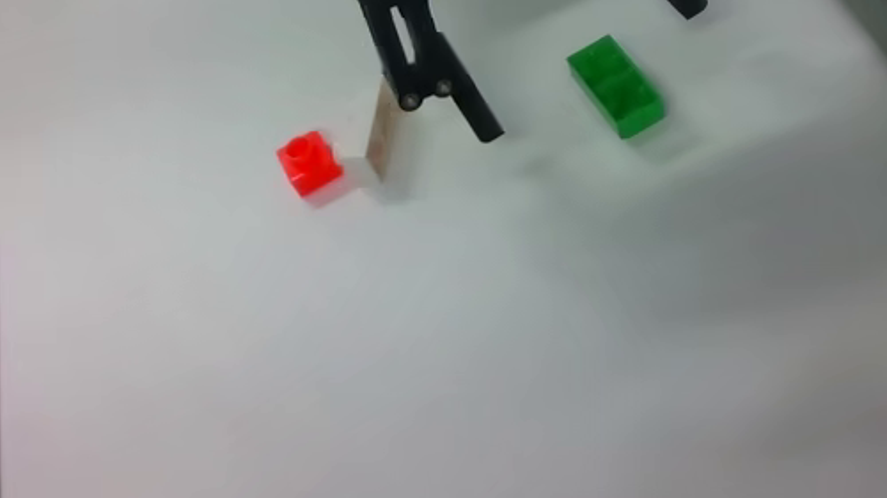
> Check whether the width of the green block at (627, 98) is under 3 cm.
yes
> Check whether the width of the red block at (311, 165) is under 4 cm.
yes
> How long is the green block at (627, 98) in reality? Round it. Reply in plain English.
It's about 3 cm long.
